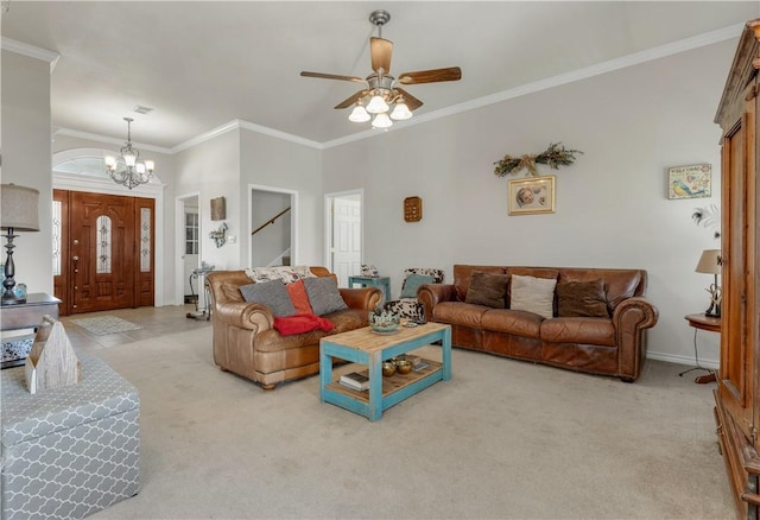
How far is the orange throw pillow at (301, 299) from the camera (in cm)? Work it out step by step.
Endpoints: (293, 281), (304, 314)
Real span ≈ 33.6 cm
Span in the image = √((304 − 293)² + (314 − 281)²) = 35 px
Focal length ≈ 380 px
Depth = focal length × real span / span in the image = 380 × 33.6 / 35 = 364.8 cm
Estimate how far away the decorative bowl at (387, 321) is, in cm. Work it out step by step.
Endpoints: (369, 322), (400, 322)
Real span ≈ 22.7 cm
Span in the image = 400 − 369 = 31 px
Depth = focal length × real span / span in the image = 380 × 22.7 / 31 = 278.3 cm
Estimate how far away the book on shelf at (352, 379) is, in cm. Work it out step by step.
Endpoints: (339, 382), (369, 378)
Real span ≈ 21.2 cm
Span in the image = √((369 − 339)² + (382 − 378)²) = 30 px
Depth = focal length × real span / span in the image = 380 × 21.2 / 30 = 268.5 cm
